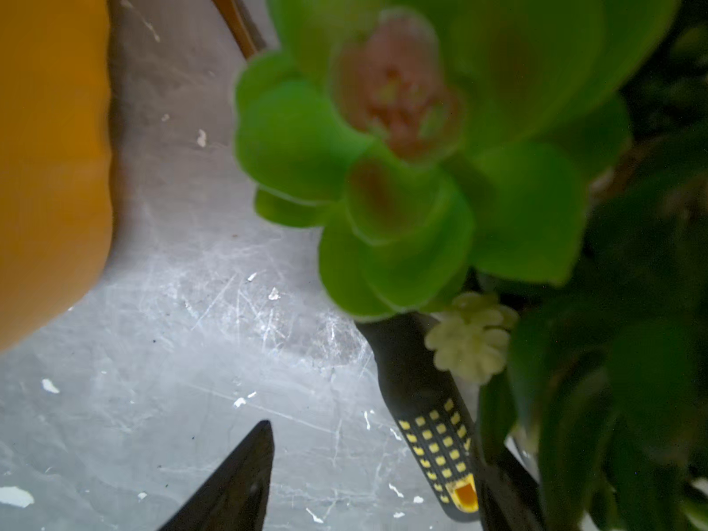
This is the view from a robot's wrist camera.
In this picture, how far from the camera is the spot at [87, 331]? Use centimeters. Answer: 12.0
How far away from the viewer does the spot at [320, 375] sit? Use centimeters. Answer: 12.8
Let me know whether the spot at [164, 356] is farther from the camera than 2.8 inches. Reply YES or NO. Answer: YES
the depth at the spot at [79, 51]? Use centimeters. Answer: 7.8
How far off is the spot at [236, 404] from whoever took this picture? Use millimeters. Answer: 131
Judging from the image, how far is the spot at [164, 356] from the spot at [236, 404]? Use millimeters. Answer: 35
